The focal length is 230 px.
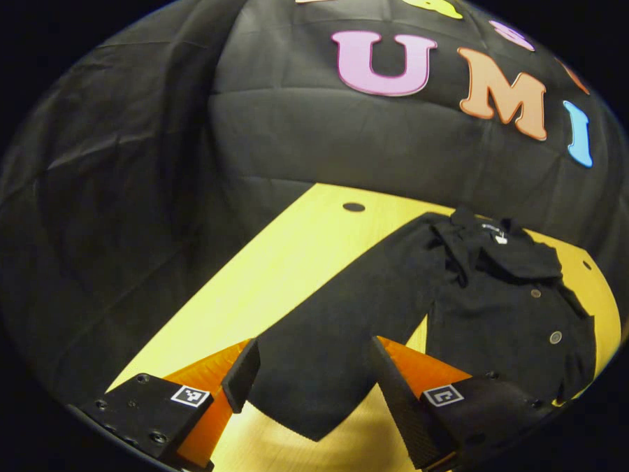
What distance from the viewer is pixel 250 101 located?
578 millimetres

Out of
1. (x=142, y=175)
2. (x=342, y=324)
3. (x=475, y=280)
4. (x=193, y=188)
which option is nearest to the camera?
(x=342, y=324)

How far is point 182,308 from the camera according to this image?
21.0 centimetres

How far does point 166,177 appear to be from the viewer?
497mm

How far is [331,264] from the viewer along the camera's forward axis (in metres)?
0.30

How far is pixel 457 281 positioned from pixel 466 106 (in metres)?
0.56

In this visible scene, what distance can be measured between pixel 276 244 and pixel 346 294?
145 mm

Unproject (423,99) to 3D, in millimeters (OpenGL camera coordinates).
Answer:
(302, 439, -454)

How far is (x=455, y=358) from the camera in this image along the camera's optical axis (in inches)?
6.41

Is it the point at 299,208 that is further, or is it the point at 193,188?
the point at 193,188

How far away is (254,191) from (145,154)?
0.41 m

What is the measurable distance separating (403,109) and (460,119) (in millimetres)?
170

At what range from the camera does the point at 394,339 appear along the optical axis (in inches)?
7.74

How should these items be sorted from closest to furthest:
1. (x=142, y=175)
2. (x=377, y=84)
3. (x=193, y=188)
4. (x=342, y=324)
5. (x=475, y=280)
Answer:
(x=342, y=324) → (x=475, y=280) → (x=142, y=175) → (x=377, y=84) → (x=193, y=188)

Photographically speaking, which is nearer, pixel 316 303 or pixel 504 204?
pixel 316 303

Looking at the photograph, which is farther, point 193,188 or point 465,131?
point 193,188

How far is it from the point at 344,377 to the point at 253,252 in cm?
22.8

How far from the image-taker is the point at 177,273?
580 millimetres

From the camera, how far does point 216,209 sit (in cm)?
76.2

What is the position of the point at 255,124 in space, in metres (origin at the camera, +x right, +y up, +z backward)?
(-0.192, 0.412, -0.619)

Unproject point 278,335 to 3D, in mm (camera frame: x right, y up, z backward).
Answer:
(-36, -111, -197)

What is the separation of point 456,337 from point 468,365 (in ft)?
0.14

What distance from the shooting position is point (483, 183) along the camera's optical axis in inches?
20.09
